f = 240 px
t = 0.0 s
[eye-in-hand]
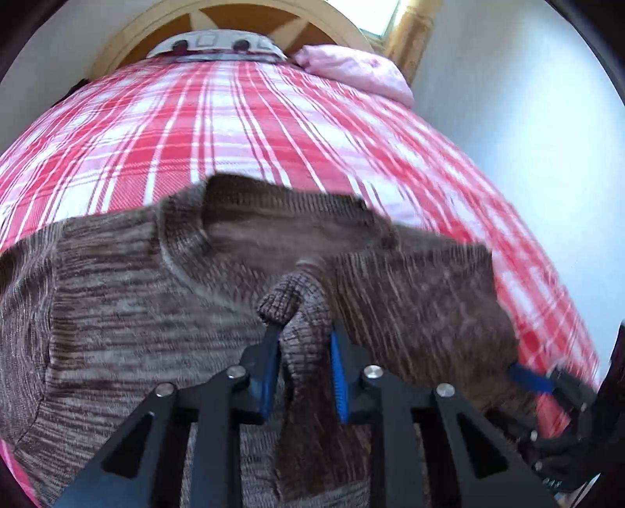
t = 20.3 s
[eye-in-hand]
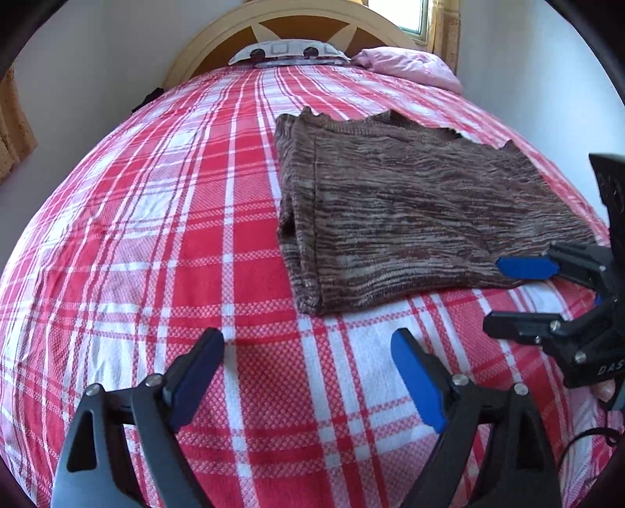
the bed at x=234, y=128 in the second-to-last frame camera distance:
27.0 cm
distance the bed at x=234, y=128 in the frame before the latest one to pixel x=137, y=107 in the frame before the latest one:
24.8 cm
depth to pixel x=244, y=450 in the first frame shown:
8.6 cm
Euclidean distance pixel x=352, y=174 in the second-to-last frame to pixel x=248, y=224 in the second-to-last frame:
15.9 cm
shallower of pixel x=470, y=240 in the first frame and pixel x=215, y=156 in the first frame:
pixel x=215, y=156 in the first frame
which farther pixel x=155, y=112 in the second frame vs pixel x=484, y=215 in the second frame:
pixel x=155, y=112 in the second frame
